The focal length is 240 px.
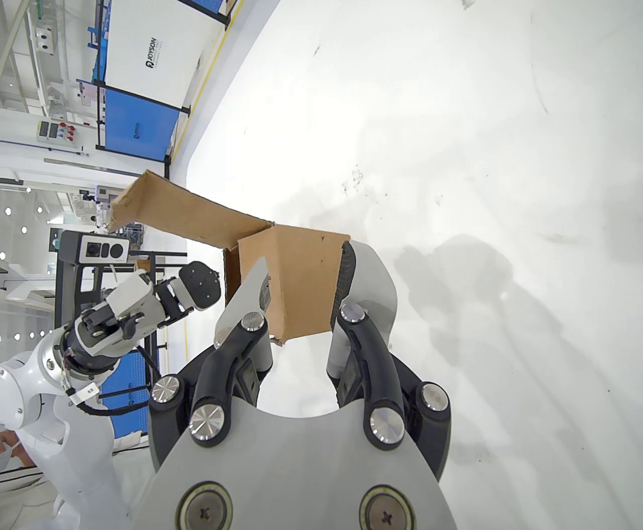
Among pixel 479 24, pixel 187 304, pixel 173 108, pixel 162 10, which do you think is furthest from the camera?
pixel 173 108

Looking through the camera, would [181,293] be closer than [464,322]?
No

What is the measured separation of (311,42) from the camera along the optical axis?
0.848 ft

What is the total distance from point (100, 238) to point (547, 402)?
391 millimetres

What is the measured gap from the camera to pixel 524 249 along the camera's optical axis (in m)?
0.12

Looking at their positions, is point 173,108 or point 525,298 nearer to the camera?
point 525,298

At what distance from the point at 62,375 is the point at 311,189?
12.11 inches

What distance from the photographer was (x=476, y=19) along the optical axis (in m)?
0.13

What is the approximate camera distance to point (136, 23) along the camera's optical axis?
2.04 metres

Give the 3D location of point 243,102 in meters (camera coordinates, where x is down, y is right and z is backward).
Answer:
(-0.264, -0.107, -0.400)

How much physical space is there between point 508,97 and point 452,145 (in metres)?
0.04

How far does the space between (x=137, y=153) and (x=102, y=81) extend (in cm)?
104.9

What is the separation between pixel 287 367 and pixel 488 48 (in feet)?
1.08

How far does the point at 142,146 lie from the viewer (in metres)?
3.28

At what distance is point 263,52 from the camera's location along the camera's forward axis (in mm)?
346

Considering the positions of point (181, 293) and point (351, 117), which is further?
point (181, 293)

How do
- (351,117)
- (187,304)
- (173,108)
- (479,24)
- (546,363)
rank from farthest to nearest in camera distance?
1. (173,108)
2. (187,304)
3. (351,117)
4. (479,24)
5. (546,363)

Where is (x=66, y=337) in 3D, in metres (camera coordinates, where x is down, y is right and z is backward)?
(0.081, -0.248, -0.239)

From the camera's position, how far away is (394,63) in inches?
6.98

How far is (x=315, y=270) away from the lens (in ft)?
0.55

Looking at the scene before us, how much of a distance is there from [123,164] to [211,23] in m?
2.23

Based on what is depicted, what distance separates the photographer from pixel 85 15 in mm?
2430

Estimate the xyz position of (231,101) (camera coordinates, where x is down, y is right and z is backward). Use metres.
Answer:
(-0.291, -0.140, -0.439)
